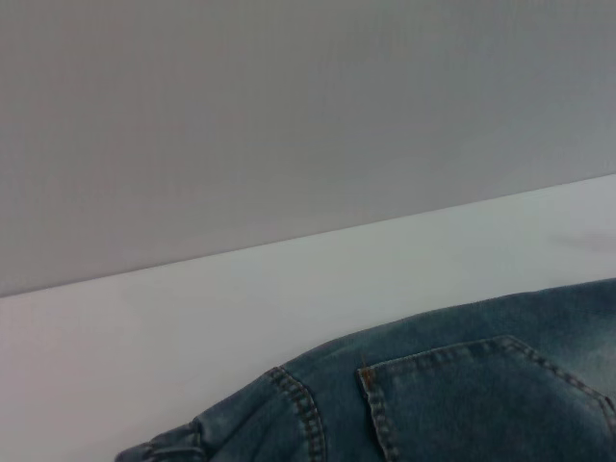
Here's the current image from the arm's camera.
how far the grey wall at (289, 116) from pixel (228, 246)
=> 0.109m
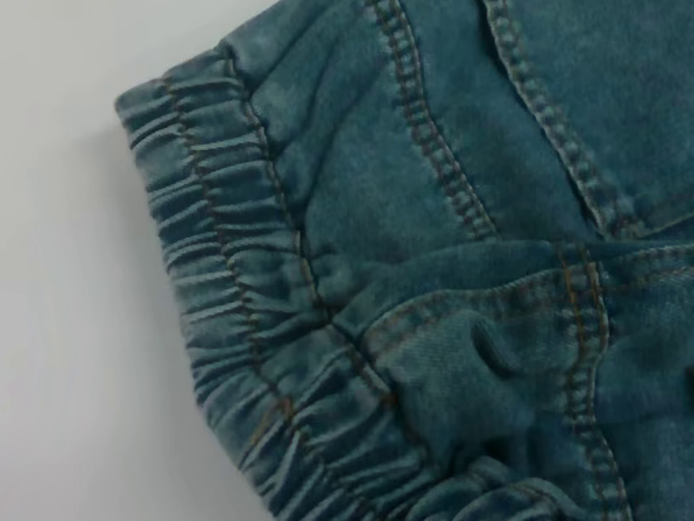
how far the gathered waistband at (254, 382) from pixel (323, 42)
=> 0.113m
